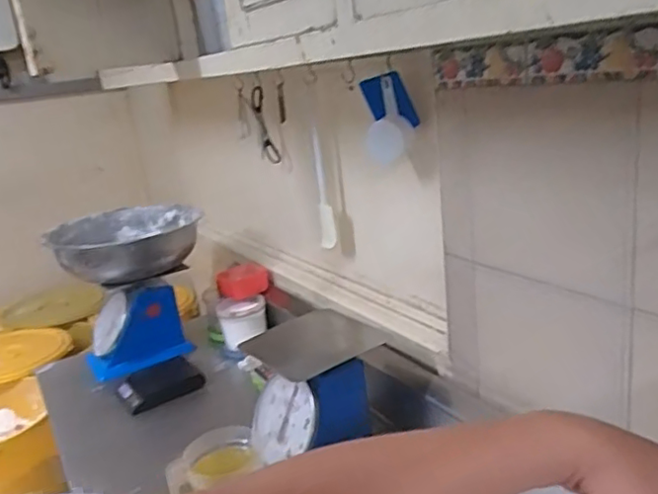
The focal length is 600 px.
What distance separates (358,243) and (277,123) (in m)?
0.39

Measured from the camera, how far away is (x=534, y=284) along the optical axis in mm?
965

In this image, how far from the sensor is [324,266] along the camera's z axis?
1616 mm

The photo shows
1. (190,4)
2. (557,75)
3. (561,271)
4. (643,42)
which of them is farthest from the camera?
(190,4)

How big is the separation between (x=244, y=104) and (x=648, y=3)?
136.9 centimetres

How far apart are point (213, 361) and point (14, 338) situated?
102.8cm

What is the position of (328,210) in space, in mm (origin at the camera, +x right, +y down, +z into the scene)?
(-1, -88, 1478)

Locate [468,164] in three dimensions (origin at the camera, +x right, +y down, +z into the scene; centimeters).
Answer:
(24.0, -14.2, 103.4)

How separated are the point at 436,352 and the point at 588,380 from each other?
1.234 ft

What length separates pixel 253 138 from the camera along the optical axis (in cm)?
177.1

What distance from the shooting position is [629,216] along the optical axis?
80.2cm

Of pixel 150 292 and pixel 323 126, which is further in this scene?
pixel 150 292

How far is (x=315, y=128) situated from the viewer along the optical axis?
1.52 m

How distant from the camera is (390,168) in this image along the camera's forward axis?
4.059ft

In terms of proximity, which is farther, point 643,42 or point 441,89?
point 441,89

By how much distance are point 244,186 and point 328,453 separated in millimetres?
1546

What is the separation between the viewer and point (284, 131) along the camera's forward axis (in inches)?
63.03

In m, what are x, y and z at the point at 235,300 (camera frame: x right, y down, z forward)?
(-0.275, 0.159, 1.776)

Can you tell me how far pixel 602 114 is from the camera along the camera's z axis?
0.79 m

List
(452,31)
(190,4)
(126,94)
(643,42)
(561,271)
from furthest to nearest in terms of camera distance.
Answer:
1. (126,94)
2. (190,4)
3. (561,271)
4. (643,42)
5. (452,31)

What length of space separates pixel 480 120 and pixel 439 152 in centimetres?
12.7

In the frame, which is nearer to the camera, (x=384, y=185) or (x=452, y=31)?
(x=452, y=31)

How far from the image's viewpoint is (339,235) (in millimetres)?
1551
